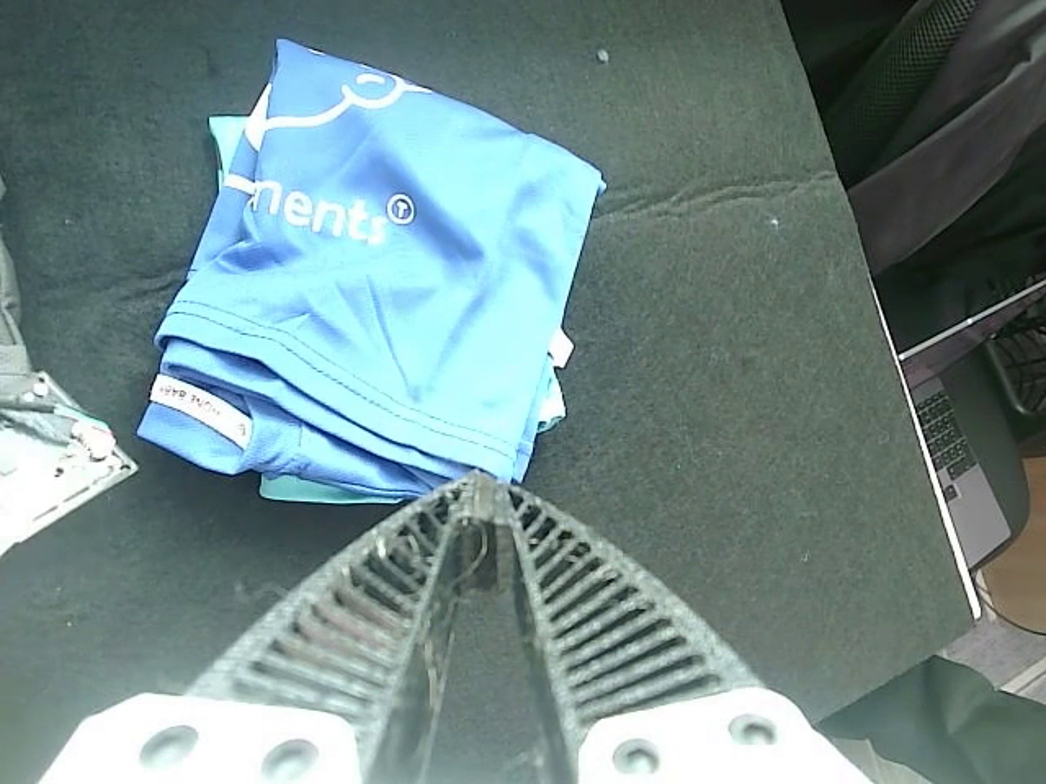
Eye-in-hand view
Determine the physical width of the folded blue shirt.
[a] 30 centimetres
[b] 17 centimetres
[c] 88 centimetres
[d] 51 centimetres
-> [b]
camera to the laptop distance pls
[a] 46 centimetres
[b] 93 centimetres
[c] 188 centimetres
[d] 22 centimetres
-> [b]
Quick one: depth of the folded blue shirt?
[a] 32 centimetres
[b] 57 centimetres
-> [a]
